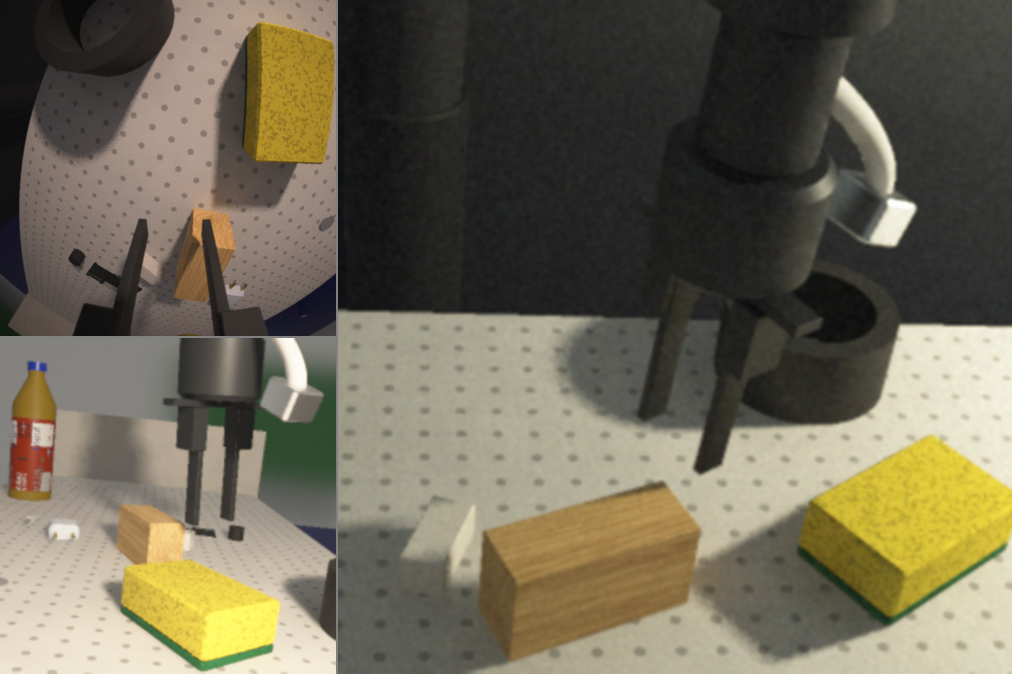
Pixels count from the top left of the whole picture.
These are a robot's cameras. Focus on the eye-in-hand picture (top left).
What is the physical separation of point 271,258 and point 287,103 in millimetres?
194

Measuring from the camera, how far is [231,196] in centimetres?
17.1

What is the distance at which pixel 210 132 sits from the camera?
152 millimetres

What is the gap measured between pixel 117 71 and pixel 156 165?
0.088 metres

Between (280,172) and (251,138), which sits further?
(280,172)

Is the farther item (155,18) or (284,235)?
(284,235)

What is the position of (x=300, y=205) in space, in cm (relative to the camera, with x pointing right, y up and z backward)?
(14.1, -4.0, -16.4)

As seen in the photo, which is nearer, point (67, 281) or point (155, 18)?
point (155, 18)

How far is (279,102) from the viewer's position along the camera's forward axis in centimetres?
10.1

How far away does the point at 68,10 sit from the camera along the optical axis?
0.104m

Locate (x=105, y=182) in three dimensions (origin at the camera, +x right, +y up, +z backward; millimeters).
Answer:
(-64, -15, -186)

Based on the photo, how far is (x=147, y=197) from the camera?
0.185 m

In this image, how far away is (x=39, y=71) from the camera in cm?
39.9

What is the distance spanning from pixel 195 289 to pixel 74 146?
7.44 inches

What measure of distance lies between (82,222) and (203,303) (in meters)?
0.227

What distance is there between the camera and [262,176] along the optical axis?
0.522 feet

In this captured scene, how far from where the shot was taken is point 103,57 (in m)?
0.097
